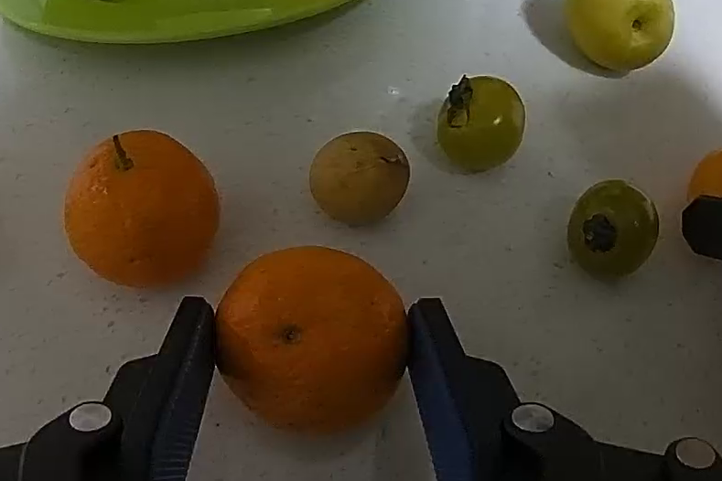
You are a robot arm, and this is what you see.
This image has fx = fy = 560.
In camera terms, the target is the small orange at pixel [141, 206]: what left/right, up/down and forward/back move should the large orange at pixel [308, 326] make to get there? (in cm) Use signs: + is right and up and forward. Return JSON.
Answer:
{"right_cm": -3.9, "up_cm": 2.1, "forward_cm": 2.3}
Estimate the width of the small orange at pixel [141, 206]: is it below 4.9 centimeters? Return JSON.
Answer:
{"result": true}
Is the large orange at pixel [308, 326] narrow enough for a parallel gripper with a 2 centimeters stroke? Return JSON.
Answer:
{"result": false}
